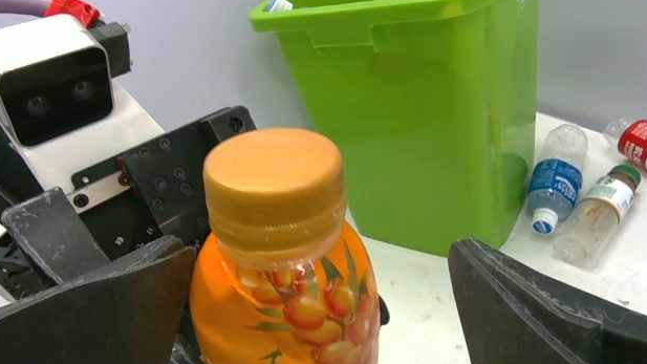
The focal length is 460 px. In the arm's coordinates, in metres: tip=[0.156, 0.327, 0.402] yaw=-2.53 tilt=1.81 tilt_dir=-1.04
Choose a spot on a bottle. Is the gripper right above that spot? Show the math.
Bottle: pixel (283, 291)
Going straight down, the gripper lands: below the picture
Gap right in the picture ≈ -0.007 m
Gap up in the picture ≈ -0.024 m (measured parallel to the ground, though from here the point appears above the landing spot)
Picture right, in the arm's axes = (cos(yaw), sin(yaw)) = (cos(-2.53), sin(-2.53)) = (-0.819, -0.574)
Picture up, in the arm's axes = (-sin(yaw), cos(yaw)) = (0.574, -0.819)
Move = gap right · picture right + gap up · picture up = -0.007 · (-0.819, -0.574) + (-0.024) · (0.574, -0.819) = (-0.008, 0.024) m
New position = tip + move = (0.156, 0.327) + (-0.008, 0.024) = (0.148, 0.351) m
Length of the move = √((-0.008)² + 0.024²) = 0.025 m
Lined up (within 0.02 m)? 0.025 ≥ 0.02, so no
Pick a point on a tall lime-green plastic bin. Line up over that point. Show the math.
Tall lime-green plastic bin: pixel (413, 65)
Going straight down, the gripper lands: below the picture
Gap right in the picture ≈ 0.071 m
Gap up in the picture ≈ 0.338 m
Picture right, in the arm's axes = (cos(yaw), sin(yaw)) = (cos(-2.53), sin(-2.53)) = (-0.819, -0.574)
Picture up, in the arm's axes = (-sin(yaw), cos(yaw)) = (0.574, -0.819)
Move = gap right · picture right + gap up · picture up = 0.071 · (-0.819, -0.574) + 0.338 · (0.574, -0.819) = (0.136, -0.318) m
New position = tip + move = (0.156, 0.327) + (0.136, -0.318) = (0.292, 0.009) m
Length of the move = √(0.136² + (-0.318)²) = 0.346 m
Already lined up (within 0.02 m)? 0.346 ≥ 0.02, so no
